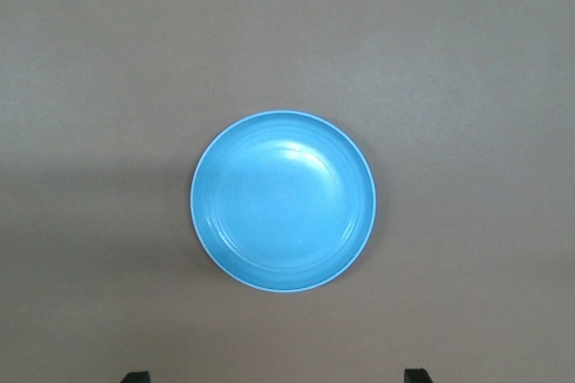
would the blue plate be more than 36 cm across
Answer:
No
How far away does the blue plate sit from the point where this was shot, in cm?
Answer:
47.1
